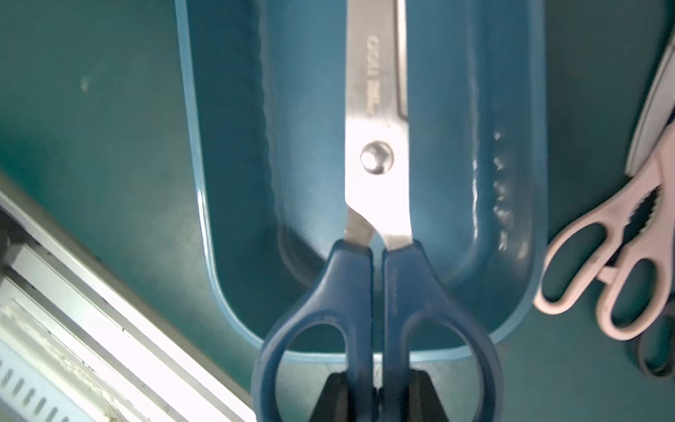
Determine whether point (606, 112) or point (149, 249) is closer to the camera.

point (606, 112)

Is the distance from the camera to point (147, 223) greater than the distance to point (446, 181)? Return a boolean.

True

what depth is point (511, 302) at
Measure in cm.

15.9

Say the depth of point (655, 128). Measure in cm.

19.0

What's the range from the camera to point (605, 217)? Measure in cm.

19.9

Determine the distance from point (605, 217) to point (149, 249). Measure in cm.

31.1

